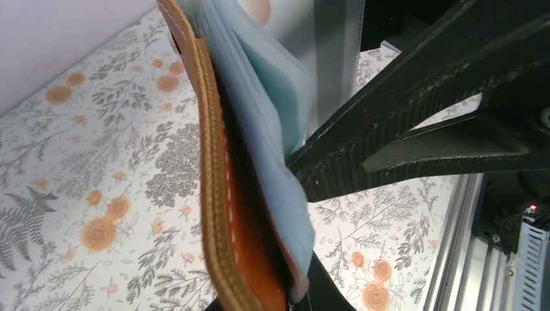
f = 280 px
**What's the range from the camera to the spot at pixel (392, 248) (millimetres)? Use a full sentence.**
The range from the camera to the spot at pixel (392, 248) is 435 mm.

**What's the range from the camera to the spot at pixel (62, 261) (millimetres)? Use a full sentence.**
The range from the camera to the spot at pixel (62, 261) is 369 mm.

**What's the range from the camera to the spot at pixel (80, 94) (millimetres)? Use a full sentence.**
The range from the camera to the spot at pixel (80, 94) is 486 mm.

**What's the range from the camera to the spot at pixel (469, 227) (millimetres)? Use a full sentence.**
The range from the camera to the spot at pixel (469, 227) is 466 mm.

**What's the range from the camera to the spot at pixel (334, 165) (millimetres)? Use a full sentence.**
The range from the camera to the spot at pixel (334, 165) is 69 mm.

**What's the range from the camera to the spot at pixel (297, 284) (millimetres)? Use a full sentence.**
The range from the camera to the spot at pixel (297, 284) is 66 mm.

